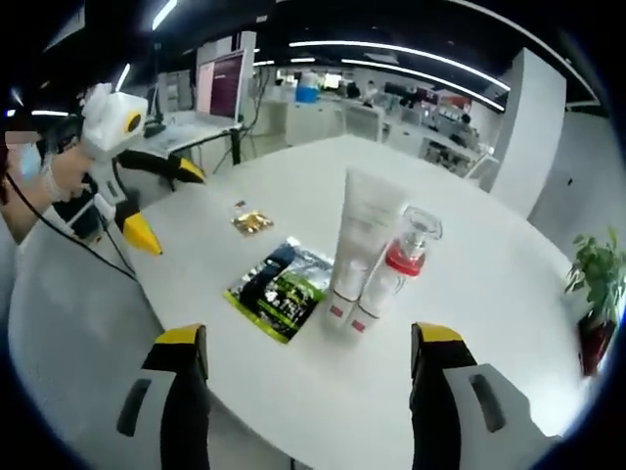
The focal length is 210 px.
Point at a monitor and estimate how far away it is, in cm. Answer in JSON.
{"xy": [223, 83], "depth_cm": 48.0}
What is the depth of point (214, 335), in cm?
22.4
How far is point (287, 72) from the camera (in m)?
4.046
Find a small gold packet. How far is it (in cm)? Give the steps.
Location: (252, 223)
Edges: (237, 229), (265, 217)
Size in pixels = sqrt((265 - 237)^2 + (229 - 217)^2) = 30 px
True size: about 6.2 cm
Distance from the camera = focal length * true size / size in pixels = 210 * 6.2 / 30 = 43.4 cm
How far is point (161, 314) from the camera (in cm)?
22.7
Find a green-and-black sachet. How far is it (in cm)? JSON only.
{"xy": [283, 281], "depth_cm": 29.8}
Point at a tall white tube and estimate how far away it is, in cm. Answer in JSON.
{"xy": [364, 235], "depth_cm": 19.2}
